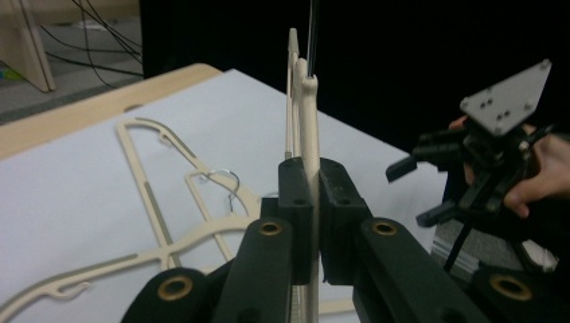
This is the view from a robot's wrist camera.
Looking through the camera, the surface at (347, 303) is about 12 inches away.
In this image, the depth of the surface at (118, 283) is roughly 11 inches.
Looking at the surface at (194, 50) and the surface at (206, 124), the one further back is the surface at (194, 50).
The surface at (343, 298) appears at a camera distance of 13 inches.
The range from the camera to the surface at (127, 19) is 67 inches.
